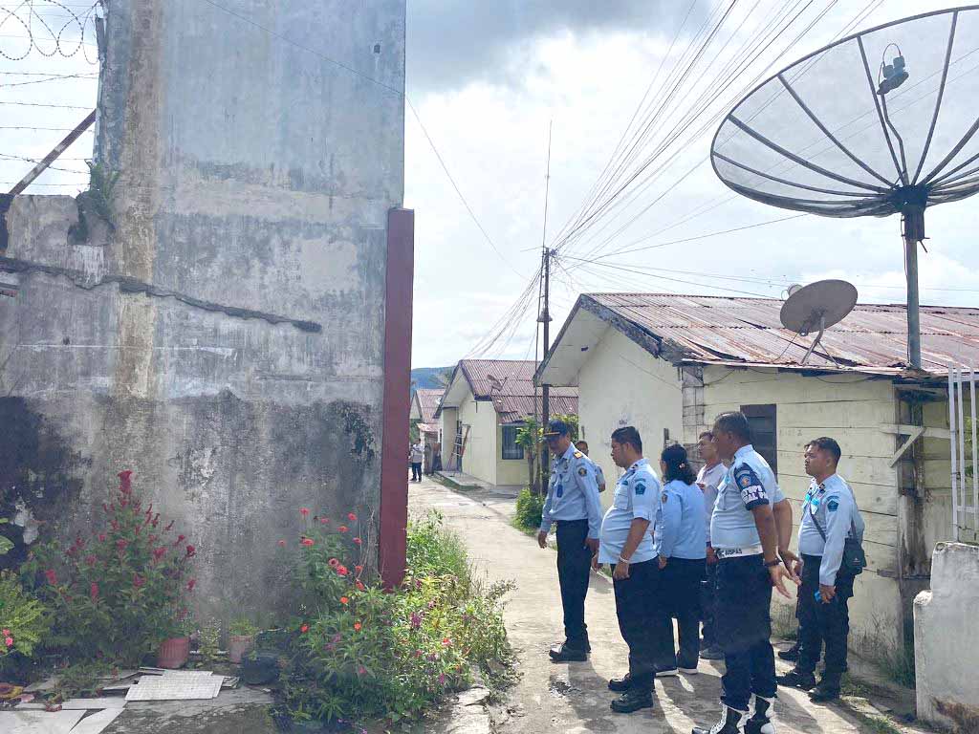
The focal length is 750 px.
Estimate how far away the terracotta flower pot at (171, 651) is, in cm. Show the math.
Opposite edges: (158, 653), (189, 653)
Actual span ≈ 20.2 cm
Span in pixels = 189 - 158 = 31 px
Distance from the camera = focal length · actual span / span in pixels = 750 · 20.2 / 31 = 488.7 cm
